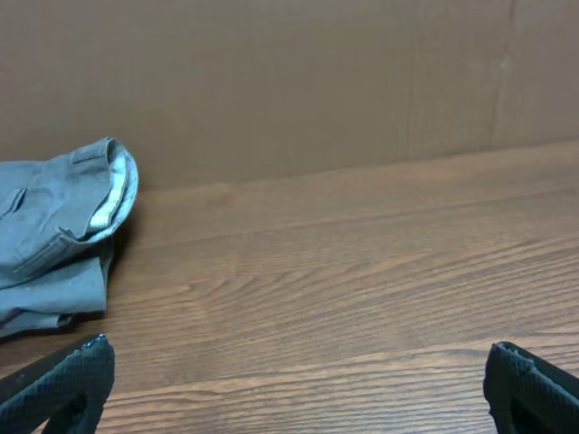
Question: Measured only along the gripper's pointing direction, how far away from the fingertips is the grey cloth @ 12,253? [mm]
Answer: 210 mm

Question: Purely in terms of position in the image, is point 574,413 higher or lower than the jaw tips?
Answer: lower

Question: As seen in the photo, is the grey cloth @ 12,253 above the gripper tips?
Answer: yes

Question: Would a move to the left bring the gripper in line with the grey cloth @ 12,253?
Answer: yes

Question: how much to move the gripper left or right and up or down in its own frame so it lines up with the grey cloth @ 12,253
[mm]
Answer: 245 mm left / 99 mm down

